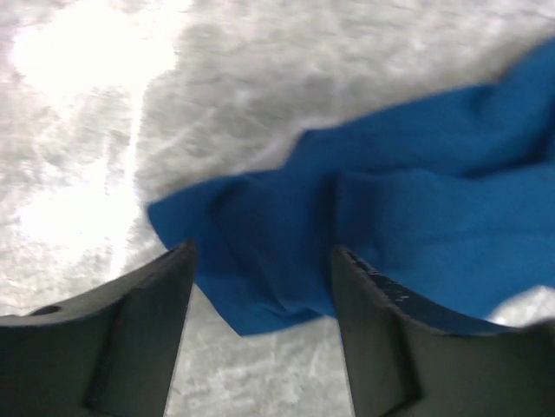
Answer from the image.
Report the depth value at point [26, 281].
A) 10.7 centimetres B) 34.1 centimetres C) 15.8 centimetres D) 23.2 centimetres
C)
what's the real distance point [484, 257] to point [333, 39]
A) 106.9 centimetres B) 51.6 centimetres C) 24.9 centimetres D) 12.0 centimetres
D)
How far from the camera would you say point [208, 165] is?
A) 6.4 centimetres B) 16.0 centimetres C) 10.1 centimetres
B)
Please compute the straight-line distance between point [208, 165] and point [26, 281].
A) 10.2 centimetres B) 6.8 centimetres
A)
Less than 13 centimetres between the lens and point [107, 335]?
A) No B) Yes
B)
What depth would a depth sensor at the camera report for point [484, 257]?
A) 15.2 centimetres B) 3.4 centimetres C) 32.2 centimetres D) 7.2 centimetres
A)
